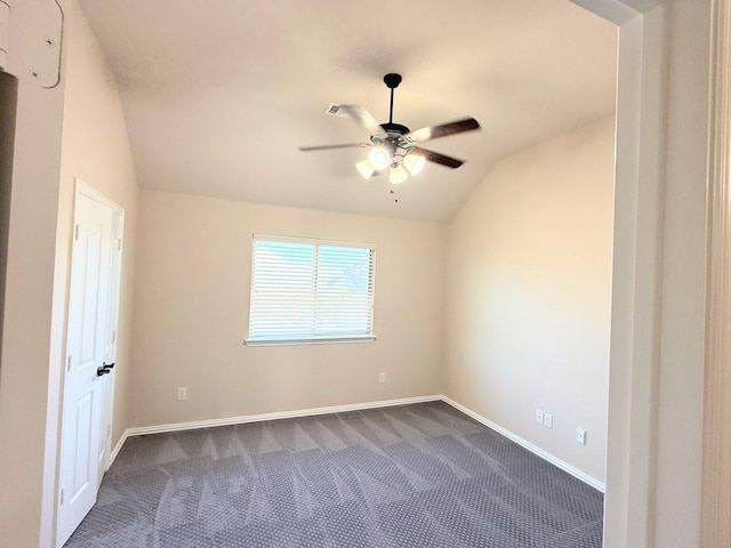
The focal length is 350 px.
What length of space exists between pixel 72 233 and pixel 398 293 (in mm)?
3438

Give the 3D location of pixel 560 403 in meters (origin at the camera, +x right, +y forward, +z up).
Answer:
(1.76, 3.20, -1.17)

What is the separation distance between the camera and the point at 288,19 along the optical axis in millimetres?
1951

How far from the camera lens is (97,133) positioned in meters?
2.31

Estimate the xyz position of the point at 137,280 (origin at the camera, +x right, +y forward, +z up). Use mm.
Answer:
(-2269, 3527, -63)

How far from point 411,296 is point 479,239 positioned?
1147 millimetres

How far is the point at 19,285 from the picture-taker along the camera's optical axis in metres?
0.41

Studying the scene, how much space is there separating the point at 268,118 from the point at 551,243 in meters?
2.77

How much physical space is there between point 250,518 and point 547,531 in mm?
1987

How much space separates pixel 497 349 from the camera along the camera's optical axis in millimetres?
3957

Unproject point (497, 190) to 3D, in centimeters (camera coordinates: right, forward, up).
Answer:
(149, 400, 95)

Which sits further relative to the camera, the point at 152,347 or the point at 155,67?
the point at 152,347

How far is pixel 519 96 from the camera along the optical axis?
8.75 ft

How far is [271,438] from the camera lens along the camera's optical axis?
140 inches

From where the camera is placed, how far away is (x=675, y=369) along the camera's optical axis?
0.63 m

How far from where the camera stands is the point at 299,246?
13.9 feet

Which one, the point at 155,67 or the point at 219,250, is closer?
the point at 155,67

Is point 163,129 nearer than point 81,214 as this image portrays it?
No

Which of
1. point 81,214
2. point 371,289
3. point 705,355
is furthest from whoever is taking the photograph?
point 371,289

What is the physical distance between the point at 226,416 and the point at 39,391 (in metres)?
3.88

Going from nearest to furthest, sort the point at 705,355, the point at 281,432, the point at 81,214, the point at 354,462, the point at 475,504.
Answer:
the point at 705,355
the point at 81,214
the point at 475,504
the point at 354,462
the point at 281,432

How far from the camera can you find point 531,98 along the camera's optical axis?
106 inches

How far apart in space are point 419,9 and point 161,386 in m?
3.89
